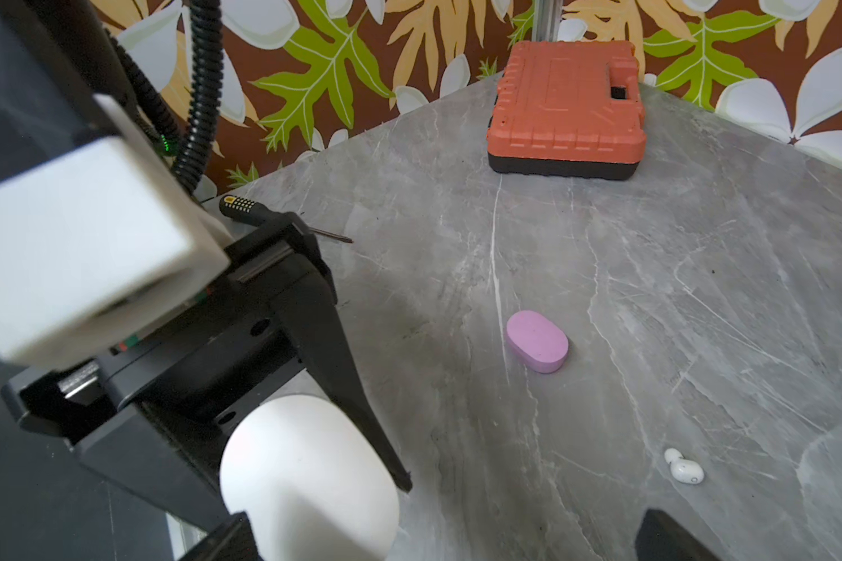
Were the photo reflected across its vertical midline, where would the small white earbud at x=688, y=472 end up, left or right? left
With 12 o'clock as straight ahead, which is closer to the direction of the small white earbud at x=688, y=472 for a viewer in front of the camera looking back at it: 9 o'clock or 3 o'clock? 9 o'clock
